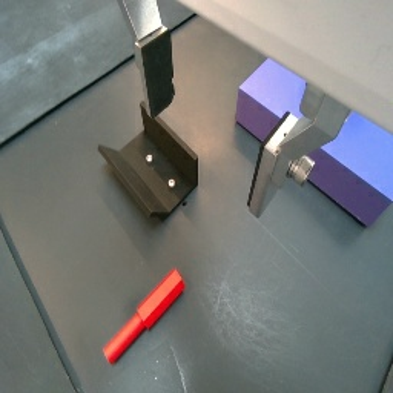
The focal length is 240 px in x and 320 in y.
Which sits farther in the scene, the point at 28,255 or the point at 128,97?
the point at 128,97

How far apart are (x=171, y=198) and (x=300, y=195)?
7.40 inches

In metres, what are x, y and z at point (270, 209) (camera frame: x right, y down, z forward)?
(0.112, 0.014, 0.340)

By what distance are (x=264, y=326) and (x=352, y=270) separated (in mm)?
129

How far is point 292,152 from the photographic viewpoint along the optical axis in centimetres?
10.3

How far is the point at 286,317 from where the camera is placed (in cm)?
27.9

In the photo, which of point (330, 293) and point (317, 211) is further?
point (317, 211)

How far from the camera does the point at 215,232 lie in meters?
0.326

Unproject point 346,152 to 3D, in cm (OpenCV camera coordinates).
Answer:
(20.2, -4.3, 31.2)

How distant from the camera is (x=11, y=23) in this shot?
0.391 meters

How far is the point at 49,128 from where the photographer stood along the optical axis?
1.350ft

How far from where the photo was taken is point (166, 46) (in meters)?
0.160

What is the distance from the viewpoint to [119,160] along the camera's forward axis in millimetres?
350

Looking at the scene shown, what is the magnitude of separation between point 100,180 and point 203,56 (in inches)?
11.41

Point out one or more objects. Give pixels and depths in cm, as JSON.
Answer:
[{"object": "purple board", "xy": [361, 156], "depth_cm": 31.0}, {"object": "fixture", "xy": [156, 172], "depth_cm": 36.0}]

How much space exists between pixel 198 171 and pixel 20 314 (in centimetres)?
26.0

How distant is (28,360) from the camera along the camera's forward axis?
0.785 feet

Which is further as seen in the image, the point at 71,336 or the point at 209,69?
the point at 209,69
